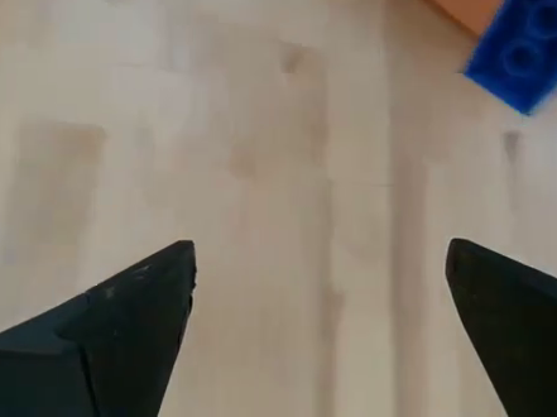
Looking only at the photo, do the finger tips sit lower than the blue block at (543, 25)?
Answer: Yes.
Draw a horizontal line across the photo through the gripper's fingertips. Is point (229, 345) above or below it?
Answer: Point (229, 345) appears below the gripper's fingertips in the photo.
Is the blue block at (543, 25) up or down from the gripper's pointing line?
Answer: Go up.
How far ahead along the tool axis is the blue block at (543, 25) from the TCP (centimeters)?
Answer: Roughly 5.4 centimeters.
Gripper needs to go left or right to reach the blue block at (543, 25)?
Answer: I'd say right.
